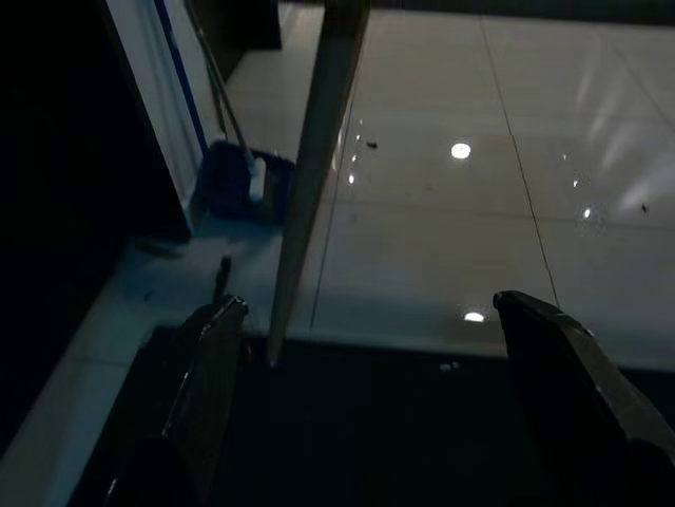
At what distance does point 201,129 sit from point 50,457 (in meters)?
0.799

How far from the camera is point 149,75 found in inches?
35.57

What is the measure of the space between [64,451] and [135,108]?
68.5 cm

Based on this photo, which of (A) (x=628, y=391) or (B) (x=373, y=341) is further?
(B) (x=373, y=341)

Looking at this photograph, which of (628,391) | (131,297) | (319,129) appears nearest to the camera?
(628,391)

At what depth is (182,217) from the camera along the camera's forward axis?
3.635ft

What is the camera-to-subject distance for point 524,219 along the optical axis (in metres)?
1.225

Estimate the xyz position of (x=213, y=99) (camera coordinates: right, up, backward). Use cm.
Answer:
(-36.5, 42.9, -123.5)

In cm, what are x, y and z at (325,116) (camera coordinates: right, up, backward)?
(-2.1, 17.1, -55.6)

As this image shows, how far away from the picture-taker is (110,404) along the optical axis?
2.891 feet

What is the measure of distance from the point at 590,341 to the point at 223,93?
1.079 meters

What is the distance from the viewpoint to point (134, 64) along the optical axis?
2.795 feet

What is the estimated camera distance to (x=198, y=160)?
1.171 metres

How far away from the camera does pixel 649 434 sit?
0.212 feet

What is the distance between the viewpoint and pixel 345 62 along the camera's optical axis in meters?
0.507

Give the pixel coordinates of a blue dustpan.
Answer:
[237,180]

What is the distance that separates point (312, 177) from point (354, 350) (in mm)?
468

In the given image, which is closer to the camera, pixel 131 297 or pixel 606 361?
pixel 606 361
